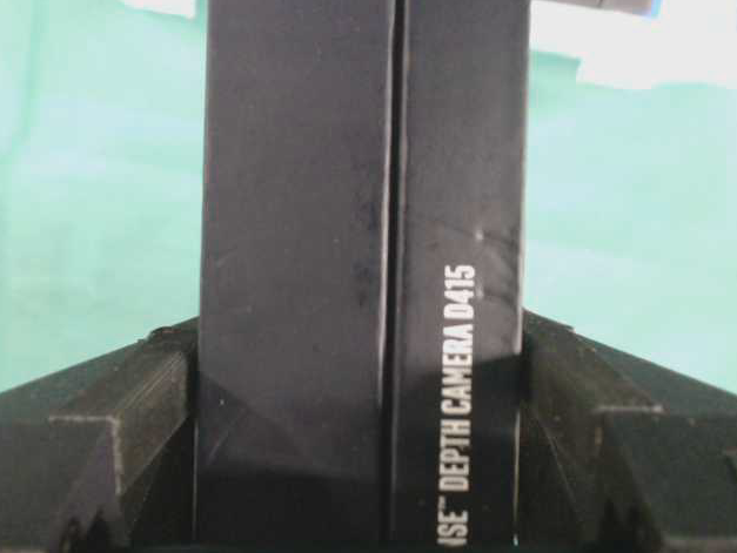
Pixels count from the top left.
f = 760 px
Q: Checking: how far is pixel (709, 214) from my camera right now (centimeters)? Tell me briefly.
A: 44.4 cm.
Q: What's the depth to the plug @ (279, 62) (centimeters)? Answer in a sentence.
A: There isn't a plug in this view.
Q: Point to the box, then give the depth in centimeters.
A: (359, 230), 12.0 cm
